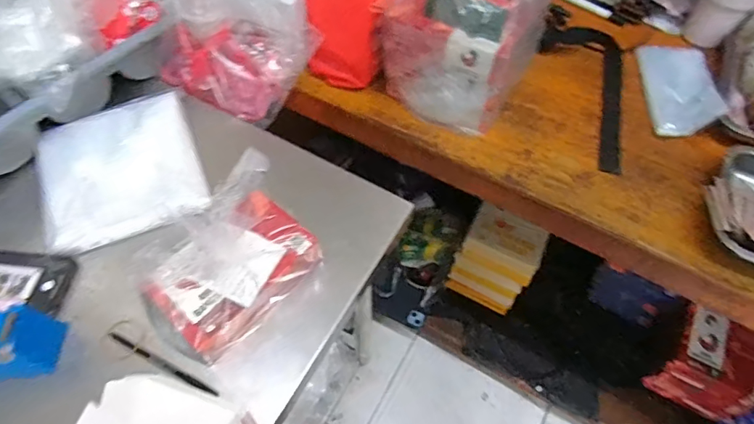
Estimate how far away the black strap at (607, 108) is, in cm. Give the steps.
Edges: (547, 24), (621, 171)
True span parallel to the image plane: about 26.8 cm
Span in the image = sqrt((621 - 547)^2 + (171 - 24)^2) = 165 px
Focal length: about 480 px
Distance = focal length * true span / span in the image = 480 * 26.8 / 165 = 78.0 cm
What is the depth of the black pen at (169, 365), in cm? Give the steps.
Edges: (108, 333), (217, 395)
True span parallel to the image plane: about 14.0 cm
Span in the image = sqrt((217 - 108)^2 + (395 - 333)^2) = 125 px
Distance = focal length * true span / span in the image = 480 * 14.0 / 125 = 53.8 cm
